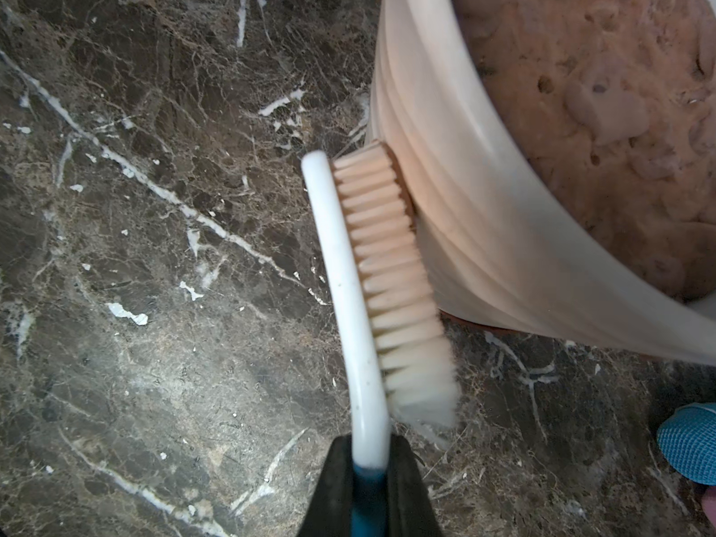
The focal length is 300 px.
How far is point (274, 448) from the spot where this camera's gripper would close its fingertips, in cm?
15.3

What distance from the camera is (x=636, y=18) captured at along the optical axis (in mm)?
149

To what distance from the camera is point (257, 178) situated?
23.6 cm

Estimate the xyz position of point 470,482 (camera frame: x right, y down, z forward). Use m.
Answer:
(0.086, 0.152, 0.223)

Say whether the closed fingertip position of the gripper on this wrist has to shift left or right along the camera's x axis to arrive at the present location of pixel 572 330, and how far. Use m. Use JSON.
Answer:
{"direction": "right", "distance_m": 0.058}

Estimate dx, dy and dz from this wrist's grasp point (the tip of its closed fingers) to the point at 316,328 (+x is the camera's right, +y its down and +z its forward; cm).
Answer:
(-3.4, -1.0, 13.3)

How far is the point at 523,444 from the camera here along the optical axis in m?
0.229

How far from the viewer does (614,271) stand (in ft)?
0.202

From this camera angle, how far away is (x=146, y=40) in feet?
0.792

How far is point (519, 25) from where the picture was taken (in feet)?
0.453

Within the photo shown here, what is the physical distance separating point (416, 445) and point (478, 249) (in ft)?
0.621

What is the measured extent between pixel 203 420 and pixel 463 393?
0.632ft

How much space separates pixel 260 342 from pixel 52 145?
0.202 meters

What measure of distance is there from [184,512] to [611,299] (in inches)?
10.70

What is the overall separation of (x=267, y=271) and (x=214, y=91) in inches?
5.48

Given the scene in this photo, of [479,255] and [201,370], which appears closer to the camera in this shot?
[479,255]

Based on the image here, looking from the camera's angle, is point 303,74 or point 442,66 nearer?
point 442,66

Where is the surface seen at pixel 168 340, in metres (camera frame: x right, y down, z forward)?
(-0.135, 0.049, 0.218)

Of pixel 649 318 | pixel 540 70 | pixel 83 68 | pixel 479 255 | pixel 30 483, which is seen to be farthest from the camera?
pixel 83 68

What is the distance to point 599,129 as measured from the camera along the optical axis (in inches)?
5.18

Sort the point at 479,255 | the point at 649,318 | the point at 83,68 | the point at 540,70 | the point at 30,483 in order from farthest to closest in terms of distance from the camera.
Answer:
1. the point at 83,68
2. the point at 30,483
3. the point at 540,70
4. the point at 479,255
5. the point at 649,318

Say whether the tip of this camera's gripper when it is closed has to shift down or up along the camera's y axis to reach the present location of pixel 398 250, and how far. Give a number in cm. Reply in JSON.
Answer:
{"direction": "up", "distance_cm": 5.8}

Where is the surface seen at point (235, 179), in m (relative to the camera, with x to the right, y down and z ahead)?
(-0.094, -0.063, 0.235)

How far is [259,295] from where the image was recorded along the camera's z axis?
22.6 cm

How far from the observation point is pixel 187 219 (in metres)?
0.229

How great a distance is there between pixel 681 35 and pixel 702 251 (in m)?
0.108

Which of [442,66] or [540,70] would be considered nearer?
[442,66]
